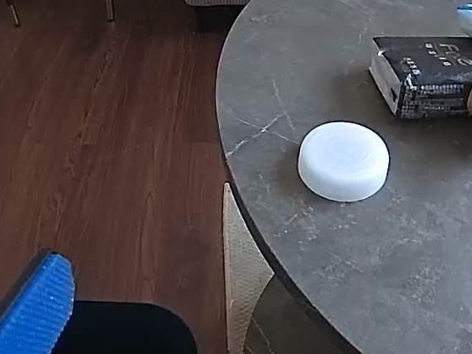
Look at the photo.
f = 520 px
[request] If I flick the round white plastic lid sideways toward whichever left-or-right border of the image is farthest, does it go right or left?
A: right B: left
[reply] B
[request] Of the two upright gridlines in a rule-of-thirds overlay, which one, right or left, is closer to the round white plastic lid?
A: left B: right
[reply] B
